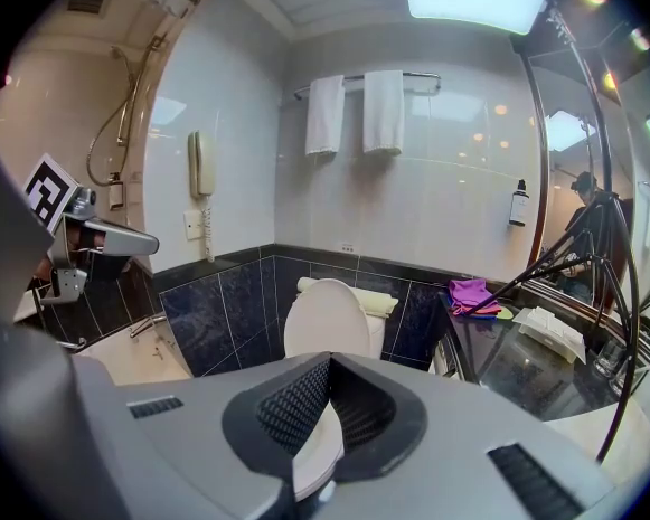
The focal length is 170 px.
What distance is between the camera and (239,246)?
68.8 centimetres

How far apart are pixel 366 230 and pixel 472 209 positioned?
417 mm

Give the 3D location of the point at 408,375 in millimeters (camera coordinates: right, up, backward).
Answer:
(42, -58, -69)

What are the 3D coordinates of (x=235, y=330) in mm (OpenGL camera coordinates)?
(-425, -328, -709)

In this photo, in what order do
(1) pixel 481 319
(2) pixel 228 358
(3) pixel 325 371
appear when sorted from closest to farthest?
(3) pixel 325 371 → (1) pixel 481 319 → (2) pixel 228 358

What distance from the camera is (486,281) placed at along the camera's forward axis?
19.25 inches

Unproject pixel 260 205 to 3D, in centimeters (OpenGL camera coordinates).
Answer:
(-30.5, 25.8, -75.2)

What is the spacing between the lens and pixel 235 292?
69.6cm

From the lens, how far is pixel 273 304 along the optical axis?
3.153 feet

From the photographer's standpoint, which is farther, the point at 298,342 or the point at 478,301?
the point at 298,342

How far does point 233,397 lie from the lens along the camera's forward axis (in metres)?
0.049

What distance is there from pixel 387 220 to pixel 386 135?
30.5 centimetres

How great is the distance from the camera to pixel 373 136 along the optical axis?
0.496 metres

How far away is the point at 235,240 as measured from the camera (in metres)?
0.660

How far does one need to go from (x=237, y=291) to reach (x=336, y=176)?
0.659 m

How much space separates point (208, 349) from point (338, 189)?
0.863 metres

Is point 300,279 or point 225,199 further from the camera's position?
point 300,279

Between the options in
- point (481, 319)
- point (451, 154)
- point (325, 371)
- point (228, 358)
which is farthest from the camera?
point (228, 358)

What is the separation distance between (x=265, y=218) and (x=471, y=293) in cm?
92.9

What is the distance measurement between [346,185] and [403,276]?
443 mm

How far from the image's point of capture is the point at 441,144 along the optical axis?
47.5 centimetres

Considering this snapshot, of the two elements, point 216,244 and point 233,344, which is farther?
point 233,344

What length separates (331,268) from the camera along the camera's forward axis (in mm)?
775
